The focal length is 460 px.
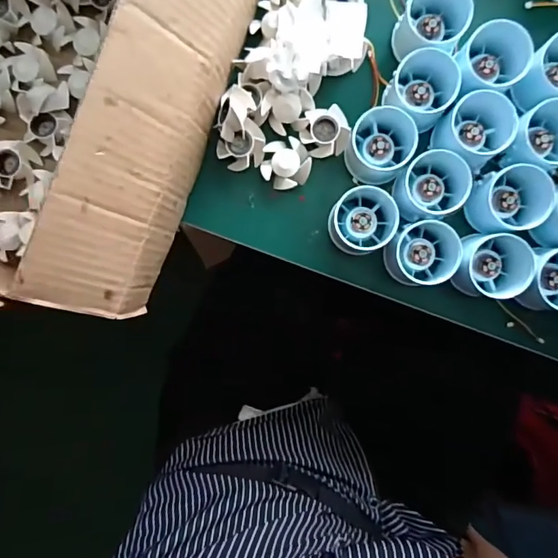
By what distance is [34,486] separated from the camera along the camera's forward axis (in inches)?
25.80

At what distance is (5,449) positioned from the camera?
2.055 feet

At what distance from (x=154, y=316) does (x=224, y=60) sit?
0.53 m

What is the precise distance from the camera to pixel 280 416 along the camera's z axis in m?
0.56

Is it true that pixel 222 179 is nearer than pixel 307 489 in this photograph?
Yes

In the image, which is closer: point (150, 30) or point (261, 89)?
point (150, 30)

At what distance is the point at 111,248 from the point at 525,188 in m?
0.34

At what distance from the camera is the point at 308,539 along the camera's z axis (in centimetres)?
44.7

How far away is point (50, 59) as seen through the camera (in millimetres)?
414

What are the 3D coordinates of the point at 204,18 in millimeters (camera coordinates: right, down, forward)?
(-56, -195, 346)

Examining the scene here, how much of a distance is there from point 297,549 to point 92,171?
15.05 inches

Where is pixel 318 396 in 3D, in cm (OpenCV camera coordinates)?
(5.1, 15.3, 60.1)

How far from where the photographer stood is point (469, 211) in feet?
1.35

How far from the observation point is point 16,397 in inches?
25.29

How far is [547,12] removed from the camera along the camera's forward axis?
1.363ft

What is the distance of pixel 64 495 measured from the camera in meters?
0.69

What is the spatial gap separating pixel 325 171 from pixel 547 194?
0.18 metres

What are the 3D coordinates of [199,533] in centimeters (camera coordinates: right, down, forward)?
(-7.1, 22.7, 41.1)

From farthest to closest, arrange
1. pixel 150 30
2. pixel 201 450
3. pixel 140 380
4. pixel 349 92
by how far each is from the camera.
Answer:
pixel 140 380, pixel 201 450, pixel 349 92, pixel 150 30

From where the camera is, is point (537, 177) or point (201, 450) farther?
point (201, 450)

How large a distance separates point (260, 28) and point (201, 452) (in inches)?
17.26

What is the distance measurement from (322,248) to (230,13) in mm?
208

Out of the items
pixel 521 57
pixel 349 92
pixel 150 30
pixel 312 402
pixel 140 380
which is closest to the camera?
pixel 150 30
